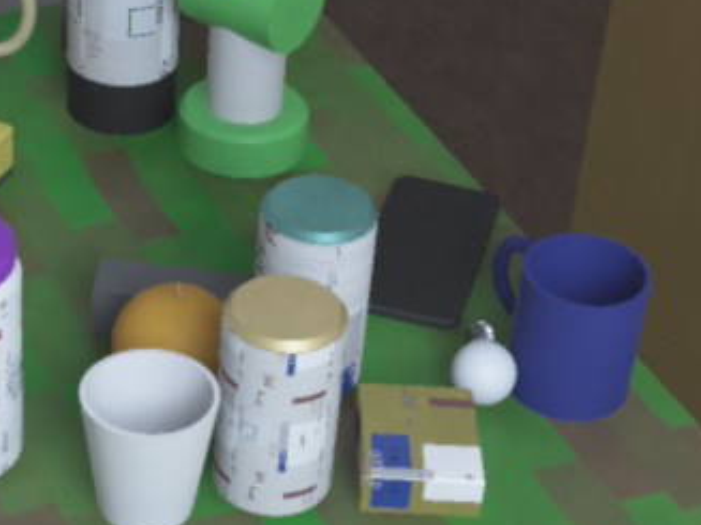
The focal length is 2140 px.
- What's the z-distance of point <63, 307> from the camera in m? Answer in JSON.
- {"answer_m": 1.3}
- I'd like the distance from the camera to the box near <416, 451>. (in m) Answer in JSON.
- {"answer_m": 1.2}
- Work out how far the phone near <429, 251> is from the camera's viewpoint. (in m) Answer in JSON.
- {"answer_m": 1.4}
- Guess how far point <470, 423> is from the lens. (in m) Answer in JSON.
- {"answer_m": 1.2}
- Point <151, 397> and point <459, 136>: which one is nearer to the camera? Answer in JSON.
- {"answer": "point <151, 397>"}
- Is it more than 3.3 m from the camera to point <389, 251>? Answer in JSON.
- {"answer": false}
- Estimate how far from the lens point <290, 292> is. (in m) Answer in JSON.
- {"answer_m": 1.1}
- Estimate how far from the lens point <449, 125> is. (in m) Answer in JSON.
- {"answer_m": 3.0}
